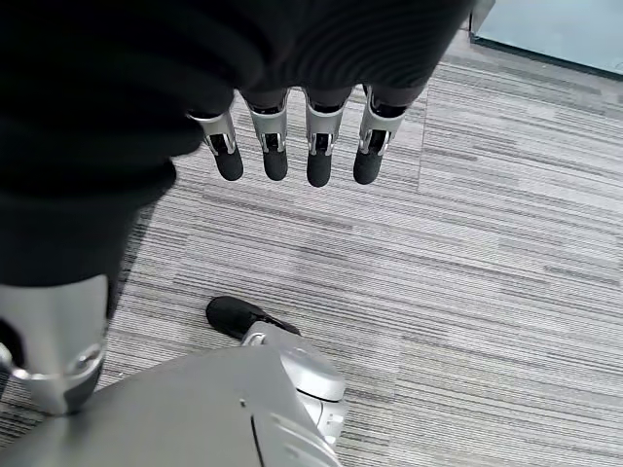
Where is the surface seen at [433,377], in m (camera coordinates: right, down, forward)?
(0.245, 0.232, 0.552)

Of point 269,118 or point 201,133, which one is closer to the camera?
point 201,133

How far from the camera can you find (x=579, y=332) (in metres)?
0.586

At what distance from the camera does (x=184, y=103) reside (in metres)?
0.063

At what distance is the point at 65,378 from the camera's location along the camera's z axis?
0.087 metres

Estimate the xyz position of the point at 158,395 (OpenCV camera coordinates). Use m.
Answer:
(-0.059, 0.063, 0.131)

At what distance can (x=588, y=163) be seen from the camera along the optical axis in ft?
2.273

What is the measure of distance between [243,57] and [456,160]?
73.1 cm

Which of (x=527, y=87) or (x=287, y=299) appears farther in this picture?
(x=527, y=87)

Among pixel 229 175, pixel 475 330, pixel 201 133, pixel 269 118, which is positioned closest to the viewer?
pixel 201 133

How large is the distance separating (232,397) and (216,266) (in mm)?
455

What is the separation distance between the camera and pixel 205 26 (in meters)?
0.053

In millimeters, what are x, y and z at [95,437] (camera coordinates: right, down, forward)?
(-65, 61, 100)

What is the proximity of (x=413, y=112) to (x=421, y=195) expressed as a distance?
0.205 m

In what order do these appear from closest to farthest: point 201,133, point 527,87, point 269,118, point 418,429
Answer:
point 201,133 < point 269,118 < point 418,429 < point 527,87

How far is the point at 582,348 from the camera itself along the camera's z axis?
1.894ft

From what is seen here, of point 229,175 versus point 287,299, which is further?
point 287,299

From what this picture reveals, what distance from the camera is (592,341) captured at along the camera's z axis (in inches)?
22.91

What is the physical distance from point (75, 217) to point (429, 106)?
0.809 m

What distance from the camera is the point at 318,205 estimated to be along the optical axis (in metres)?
0.633

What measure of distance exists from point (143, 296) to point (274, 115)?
527mm

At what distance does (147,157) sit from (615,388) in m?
0.841

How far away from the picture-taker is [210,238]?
0.603m
